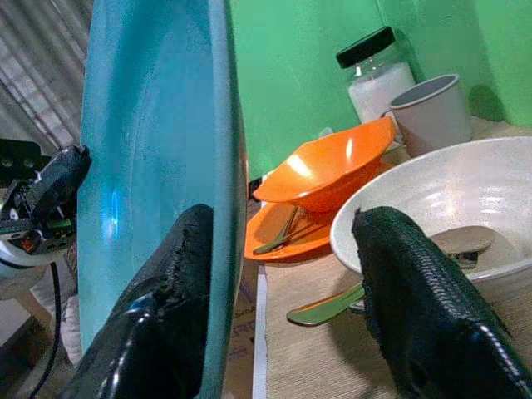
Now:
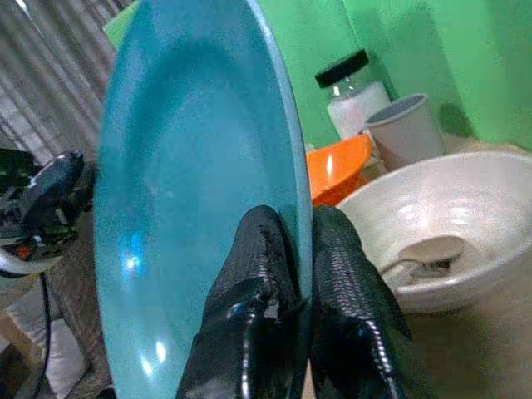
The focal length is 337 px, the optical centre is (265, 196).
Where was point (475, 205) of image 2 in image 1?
[507, 194]
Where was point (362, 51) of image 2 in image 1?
[388, 28]
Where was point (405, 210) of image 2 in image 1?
[430, 198]
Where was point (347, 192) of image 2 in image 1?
[367, 177]
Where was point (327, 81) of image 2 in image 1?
[349, 60]
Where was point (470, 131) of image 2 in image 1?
[502, 115]
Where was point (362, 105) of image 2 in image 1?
[386, 87]
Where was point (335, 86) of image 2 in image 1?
[357, 67]
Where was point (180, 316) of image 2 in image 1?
hidden
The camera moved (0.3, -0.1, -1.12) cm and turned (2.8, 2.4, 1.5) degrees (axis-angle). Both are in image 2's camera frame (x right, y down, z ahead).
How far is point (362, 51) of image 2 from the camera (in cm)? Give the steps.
In image 1: (388, 28)
Lens distortion: small
Without the rotation = (388, 28) rotated by (-2.8, -2.4, -1.5) degrees = (366, 47)
Shift in x = 366 - 362 = 4 px, too small to triangulate
Depth ≈ 57.8 cm
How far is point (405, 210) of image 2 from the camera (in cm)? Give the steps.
In image 1: (430, 198)
Lens distortion: small
Without the rotation = (430, 198) rotated by (-2.8, -2.4, -1.5) degrees = (413, 210)
Shift in x = 413 - 405 = 8 px, too small to triangulate
Depth ≈ 29.8 cm
